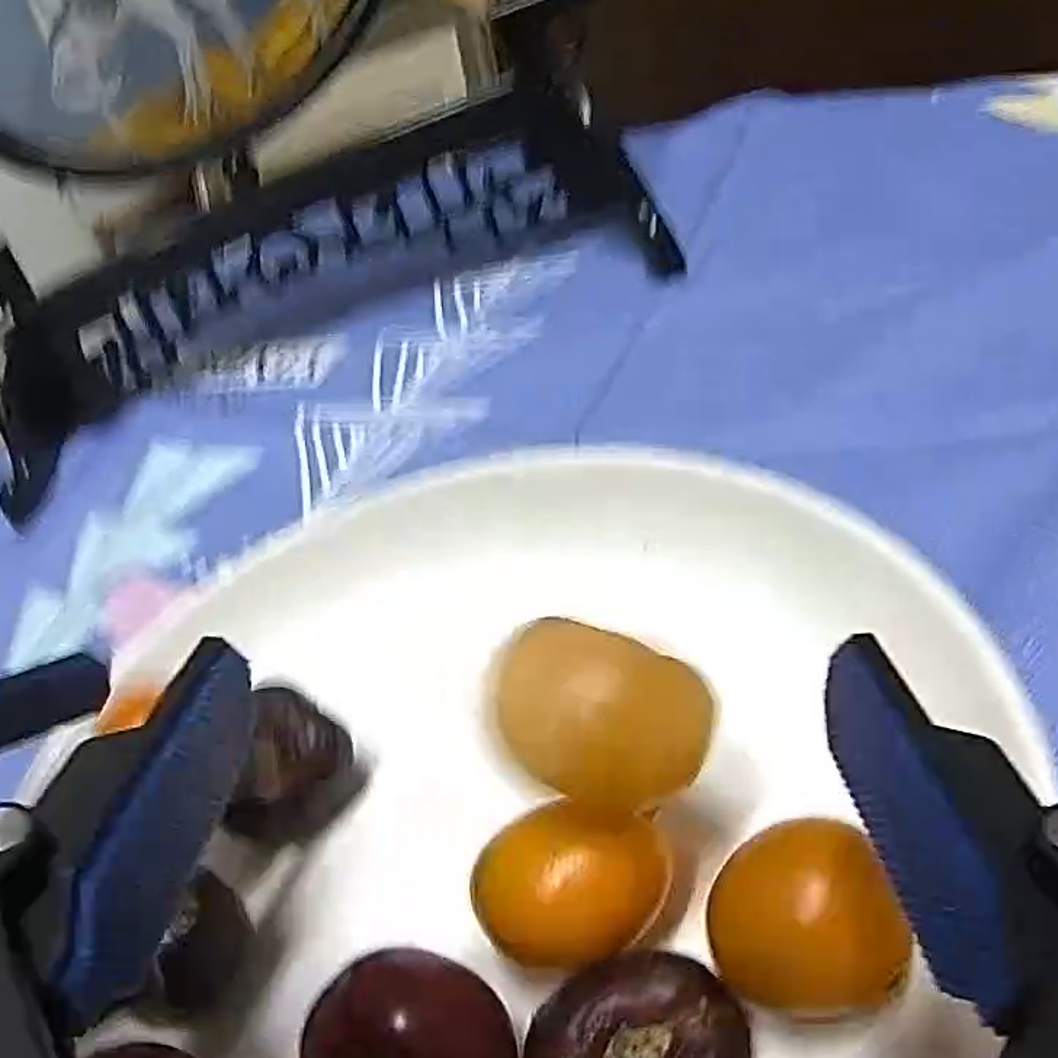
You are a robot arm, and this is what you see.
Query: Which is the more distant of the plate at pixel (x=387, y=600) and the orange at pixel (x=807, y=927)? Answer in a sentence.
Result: Looking at the plate at pixel (x=387, y=600) and the orange at pixel (x=807, y=927), the one further back is the plate.
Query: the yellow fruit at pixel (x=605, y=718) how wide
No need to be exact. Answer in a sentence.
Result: The yellow fruit at pixel (x=605, y=718) is approximately 42 mm in width.
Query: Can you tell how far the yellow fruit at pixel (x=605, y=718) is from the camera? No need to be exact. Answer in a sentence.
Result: The z-distance from the camera to the yellow fruit at pixel (x=605, y=718) is 151 mm.
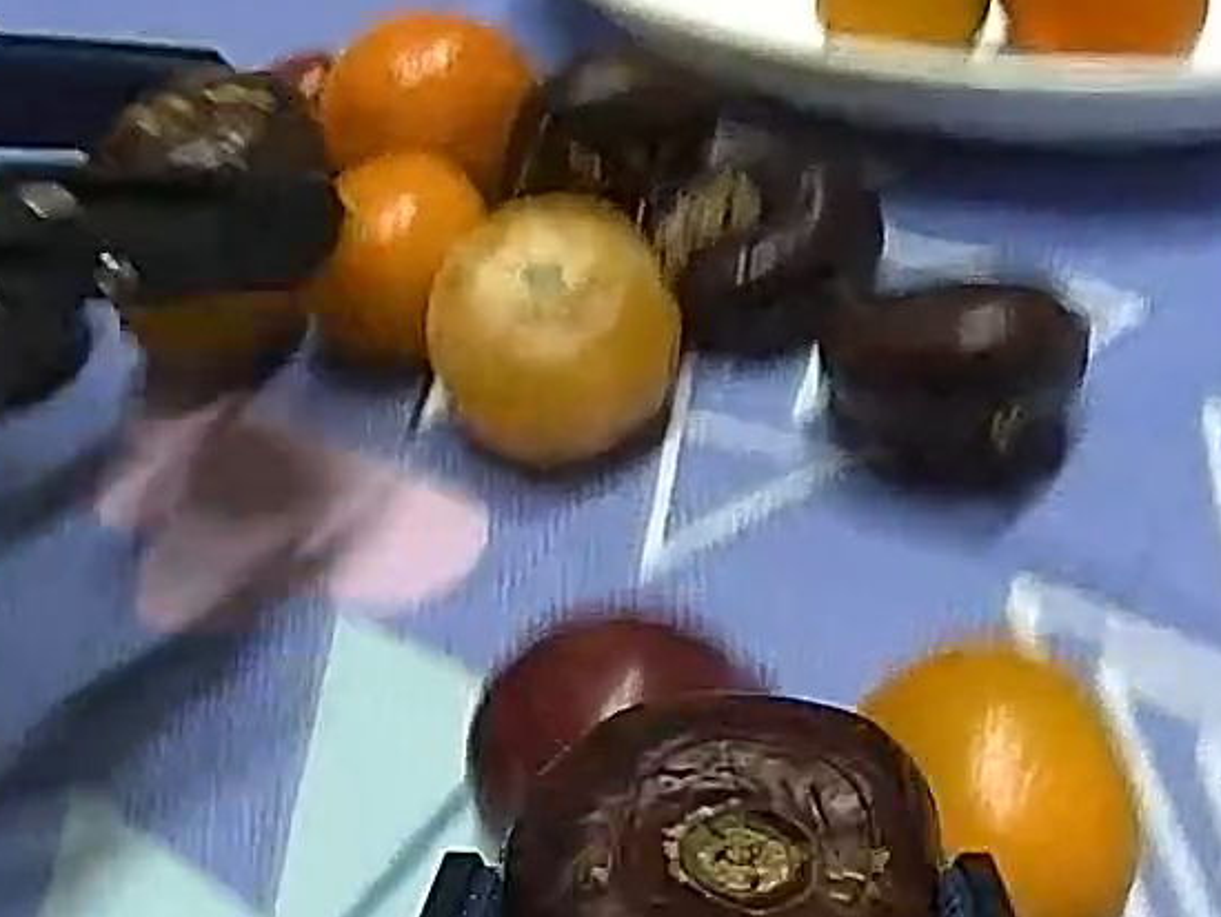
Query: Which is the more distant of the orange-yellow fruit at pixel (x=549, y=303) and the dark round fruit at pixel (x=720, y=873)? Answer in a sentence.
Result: Looking at the orange-yellow fruit at pixel (x=549, y=303) and the dark round fruit at pixel (x=720, y=873), the one further back is the orange-yellow fruit.
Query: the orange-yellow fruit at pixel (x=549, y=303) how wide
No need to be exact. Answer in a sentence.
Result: The orange-yellow fruit at pixel (x=549, y=303) is approximately 39 mm in width.
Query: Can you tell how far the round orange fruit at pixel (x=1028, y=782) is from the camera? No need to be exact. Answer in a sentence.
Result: The z-distance from the camera to the round orange fruit at pixel (x=1028, y=782) is 149 mm.
